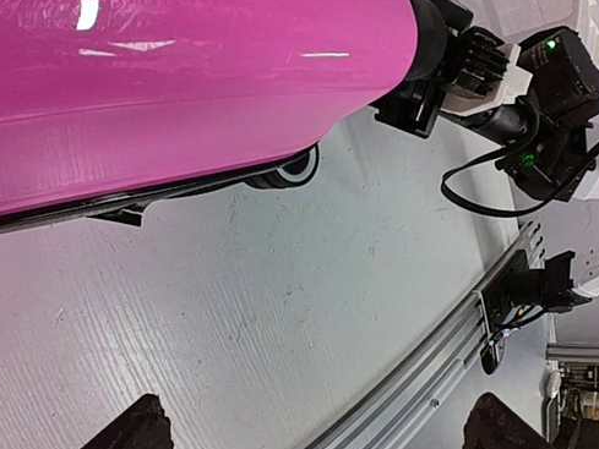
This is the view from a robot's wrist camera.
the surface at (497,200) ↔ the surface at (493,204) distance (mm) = 24
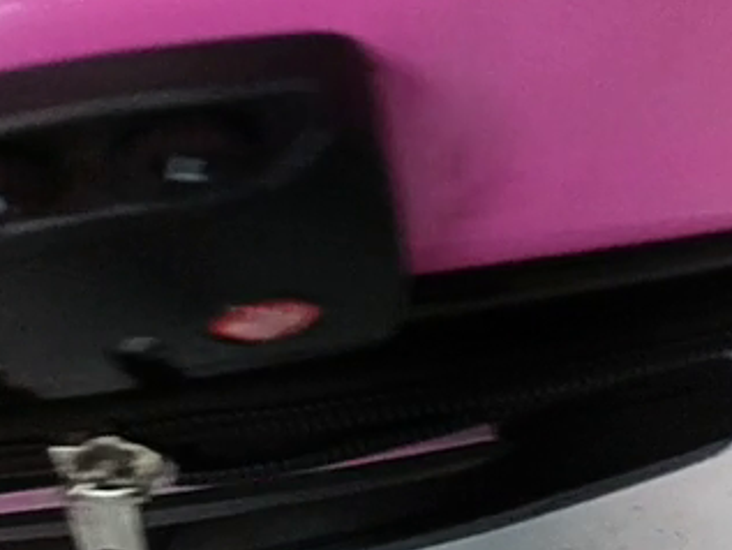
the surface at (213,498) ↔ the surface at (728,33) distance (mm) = 93
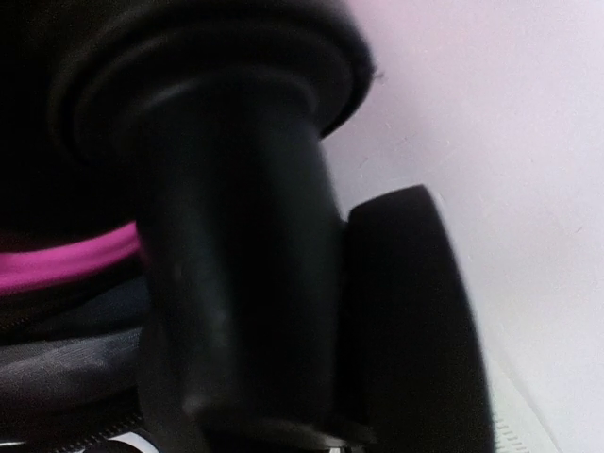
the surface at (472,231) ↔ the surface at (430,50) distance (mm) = 111
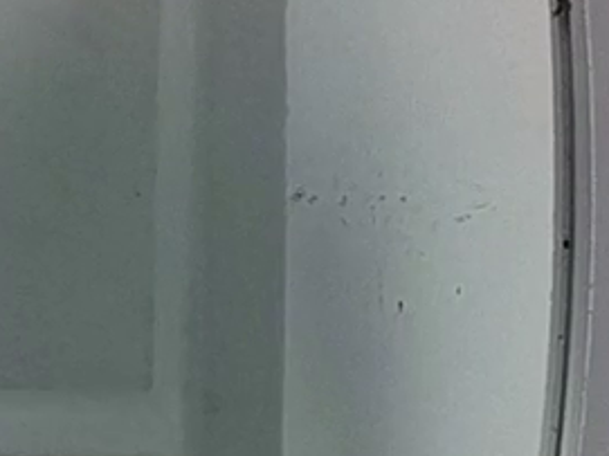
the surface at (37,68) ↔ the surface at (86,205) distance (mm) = 66
